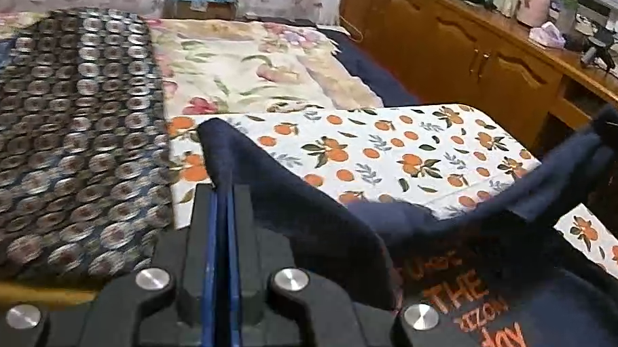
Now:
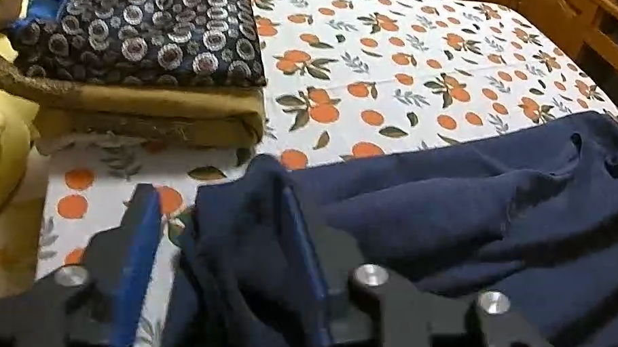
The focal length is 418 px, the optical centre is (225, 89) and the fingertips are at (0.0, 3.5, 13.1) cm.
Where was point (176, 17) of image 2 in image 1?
[81, 190]
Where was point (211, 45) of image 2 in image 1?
[113, 242]
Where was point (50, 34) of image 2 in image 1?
out of view
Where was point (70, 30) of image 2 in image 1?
out of view
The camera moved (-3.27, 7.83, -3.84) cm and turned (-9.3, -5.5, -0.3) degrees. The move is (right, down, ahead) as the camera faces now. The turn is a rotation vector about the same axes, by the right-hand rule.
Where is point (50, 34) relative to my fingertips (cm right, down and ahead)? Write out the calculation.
In image 1: out of view, so can't triangulate
Depth by eye ≈ 25.4 cm
Right of the camera ≈ -11.4 cm
Down from the camera ≈ -3.6 cm
Offset = (right, down, depth) - fingertips = (-11.4, -3.6, 25.4) - (0.0, 3.5, 13.1) = (-11.4, -7.1, 12.3) cm
Between the fingers? no
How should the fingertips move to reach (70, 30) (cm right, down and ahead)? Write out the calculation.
In image 1: out of view, so can't triangulate
Depth by eye ≈ 25.8 cm
Right of the camera ≈ -10.1 cm
Down from the camera ≈ -3.9 cm
Offset = (right, down, depth) - fingertips = (-10.1, -3.9, 25.8) - (0.0, 3.5, 13.1) = (-10.1, -7.4, 12.7) cm
Between the fingers? no
